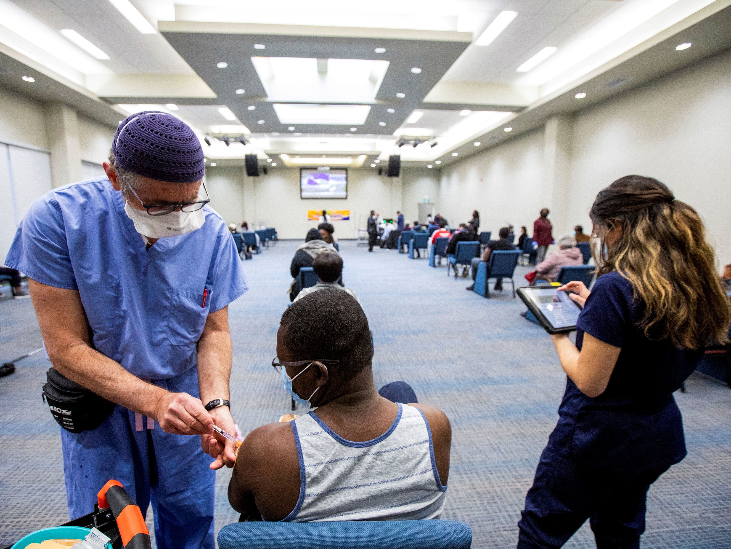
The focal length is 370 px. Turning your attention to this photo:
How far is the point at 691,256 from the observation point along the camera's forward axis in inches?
39.1

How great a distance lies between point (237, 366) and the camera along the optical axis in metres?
3.43

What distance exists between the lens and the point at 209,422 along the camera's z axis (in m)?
0.86

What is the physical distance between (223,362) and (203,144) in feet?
53.1

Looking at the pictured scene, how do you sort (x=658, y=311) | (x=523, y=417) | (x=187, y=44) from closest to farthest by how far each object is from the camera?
(x=658, y=311) < (x=523, y=417) < (x=187, y=44)

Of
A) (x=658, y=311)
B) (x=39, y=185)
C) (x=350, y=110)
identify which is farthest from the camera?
(x=350, y=110)

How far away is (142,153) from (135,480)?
0.89 m

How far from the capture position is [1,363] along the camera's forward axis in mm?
3492

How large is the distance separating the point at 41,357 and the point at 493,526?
170 inches

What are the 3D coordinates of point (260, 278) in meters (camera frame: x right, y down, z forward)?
(-2.26, 0.09, 8.02)

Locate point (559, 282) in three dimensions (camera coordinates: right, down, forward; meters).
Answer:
(2.35, 0.09, 4.56)

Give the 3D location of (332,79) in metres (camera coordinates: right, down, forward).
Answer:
(-0.73, -4.26, 8.19)

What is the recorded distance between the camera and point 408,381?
317 centimetres

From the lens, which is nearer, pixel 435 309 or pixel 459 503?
pixel 459 503

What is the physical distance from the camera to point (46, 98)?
8.22 meters

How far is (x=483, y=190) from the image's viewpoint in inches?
584

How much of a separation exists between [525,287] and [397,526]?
984mm

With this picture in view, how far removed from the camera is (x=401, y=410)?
855 mm

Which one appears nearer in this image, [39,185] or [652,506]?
[652,506]

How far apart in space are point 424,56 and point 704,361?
17.8 feet

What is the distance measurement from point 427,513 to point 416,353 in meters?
2.99

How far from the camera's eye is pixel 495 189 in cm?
1380

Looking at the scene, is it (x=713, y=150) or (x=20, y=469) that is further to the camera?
(x=713, y=150)
